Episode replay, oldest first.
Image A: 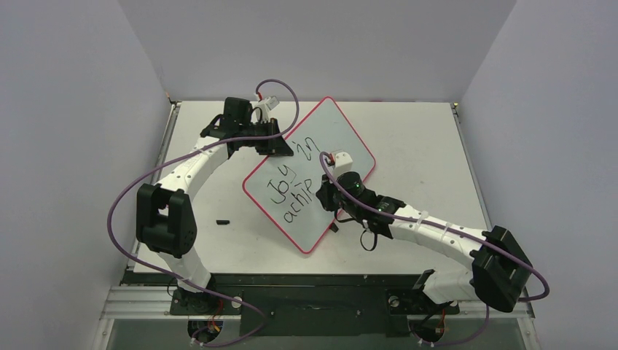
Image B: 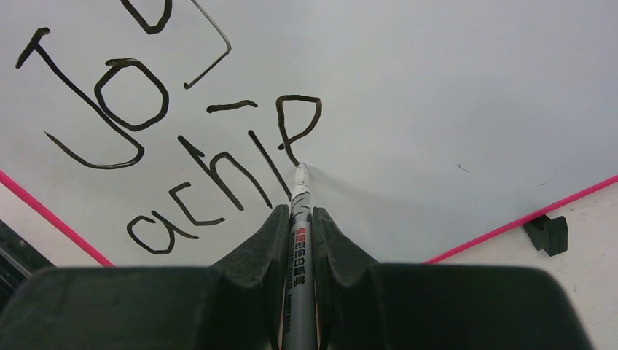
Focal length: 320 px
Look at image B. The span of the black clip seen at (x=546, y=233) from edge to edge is 3 cm.
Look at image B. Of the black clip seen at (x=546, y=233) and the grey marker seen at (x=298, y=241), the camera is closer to the grey marker.
